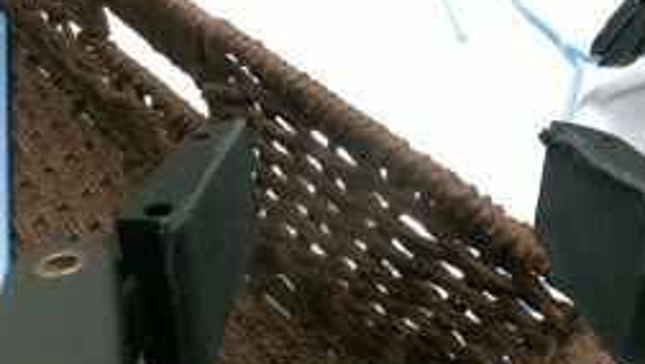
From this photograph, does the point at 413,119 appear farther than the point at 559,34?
No

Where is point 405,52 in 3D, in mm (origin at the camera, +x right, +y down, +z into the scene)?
(56, -85, 368)

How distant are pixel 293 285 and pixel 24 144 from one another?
0.17 meters

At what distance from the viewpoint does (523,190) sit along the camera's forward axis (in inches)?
11.55

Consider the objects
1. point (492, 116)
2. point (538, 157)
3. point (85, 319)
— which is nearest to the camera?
point (85, 319)

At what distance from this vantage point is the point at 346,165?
0.16m

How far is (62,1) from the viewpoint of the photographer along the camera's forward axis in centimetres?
25.8

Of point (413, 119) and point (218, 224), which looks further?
point (413, 119)

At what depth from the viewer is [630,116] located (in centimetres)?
34.0

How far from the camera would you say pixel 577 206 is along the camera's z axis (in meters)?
0.10

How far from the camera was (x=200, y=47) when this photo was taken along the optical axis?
193 mm

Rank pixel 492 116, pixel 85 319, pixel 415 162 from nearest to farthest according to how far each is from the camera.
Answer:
pixel 85 319 < pixel 415 162 < pixel 492 116

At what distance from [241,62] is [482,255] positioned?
3.80 inches

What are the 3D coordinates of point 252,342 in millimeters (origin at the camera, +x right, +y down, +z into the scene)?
(-28, 65, 225)

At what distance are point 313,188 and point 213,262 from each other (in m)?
0.10

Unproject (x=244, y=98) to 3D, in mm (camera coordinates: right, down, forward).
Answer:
(-26, -28, 189)

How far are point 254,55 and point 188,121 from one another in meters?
0.06

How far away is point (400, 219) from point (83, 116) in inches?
8.57

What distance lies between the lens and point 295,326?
23.1 cm

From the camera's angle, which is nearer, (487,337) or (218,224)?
(218,224)

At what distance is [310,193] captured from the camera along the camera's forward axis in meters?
0.18

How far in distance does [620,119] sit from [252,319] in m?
0.26

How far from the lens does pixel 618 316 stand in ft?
0.27
